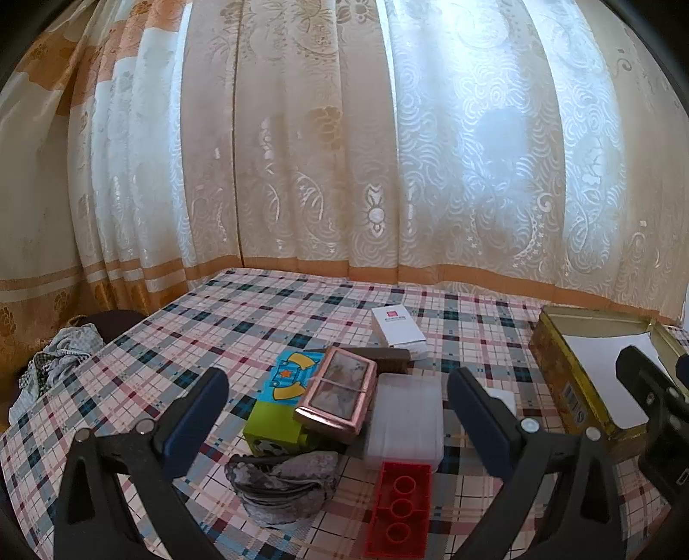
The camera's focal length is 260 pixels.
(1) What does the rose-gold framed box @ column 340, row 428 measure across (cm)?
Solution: 4.4 cm.
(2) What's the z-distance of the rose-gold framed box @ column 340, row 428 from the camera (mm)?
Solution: 148 mm.
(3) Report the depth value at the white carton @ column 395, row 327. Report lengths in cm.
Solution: 27.3 cm.
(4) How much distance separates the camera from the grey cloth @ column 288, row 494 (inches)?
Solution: 4.3 in.
